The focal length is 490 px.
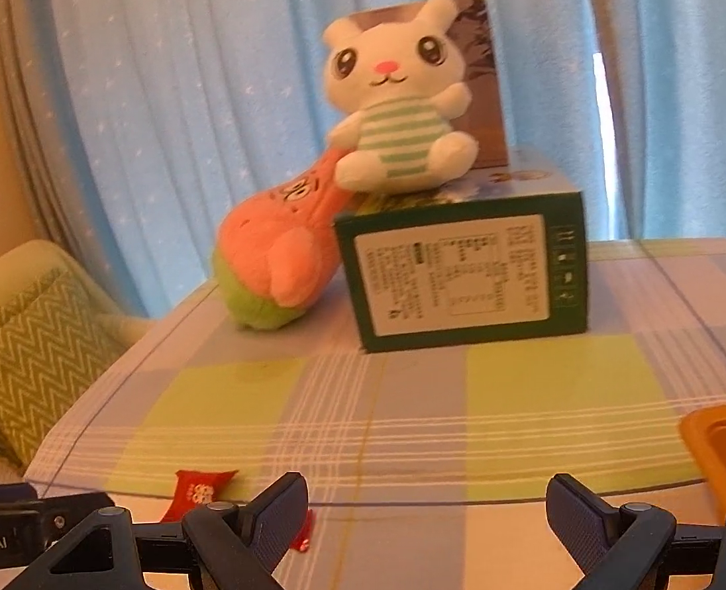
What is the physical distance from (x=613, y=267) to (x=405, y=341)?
0.26 m

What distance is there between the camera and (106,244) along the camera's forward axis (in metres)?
1.27

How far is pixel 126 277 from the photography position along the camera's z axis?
4.305ft

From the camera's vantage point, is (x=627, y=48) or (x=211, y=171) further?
(x=211, y=171)

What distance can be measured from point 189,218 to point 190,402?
2.424ft

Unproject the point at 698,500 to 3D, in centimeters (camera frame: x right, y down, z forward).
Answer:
(19.0, 11.3, 21.9)

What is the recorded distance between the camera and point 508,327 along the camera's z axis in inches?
16.00

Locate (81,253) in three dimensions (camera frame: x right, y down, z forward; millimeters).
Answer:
(-827, -146, 1290)

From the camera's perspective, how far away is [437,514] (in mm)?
266

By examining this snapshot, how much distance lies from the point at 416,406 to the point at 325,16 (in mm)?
658

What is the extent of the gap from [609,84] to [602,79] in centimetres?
1.1

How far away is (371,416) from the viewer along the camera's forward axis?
361mm

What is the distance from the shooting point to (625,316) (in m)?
0.41

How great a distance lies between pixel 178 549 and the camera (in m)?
0.08

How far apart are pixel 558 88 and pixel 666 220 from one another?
0.25 m

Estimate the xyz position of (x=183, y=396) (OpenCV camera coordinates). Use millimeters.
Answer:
(-173, 92, 447)

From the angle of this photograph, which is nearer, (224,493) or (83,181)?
(224,493)

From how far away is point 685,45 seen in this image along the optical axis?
50.7cm

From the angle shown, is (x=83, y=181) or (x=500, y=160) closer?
(x=500, y=160)

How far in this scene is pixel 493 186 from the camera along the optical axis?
0.40 metres

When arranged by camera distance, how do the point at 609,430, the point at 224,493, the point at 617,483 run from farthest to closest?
the point at 224,493 → the point at 609,430 → the point at 617,483

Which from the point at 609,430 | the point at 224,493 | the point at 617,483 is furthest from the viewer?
the point at 224,493

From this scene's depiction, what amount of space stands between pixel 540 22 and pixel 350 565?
59.1cm
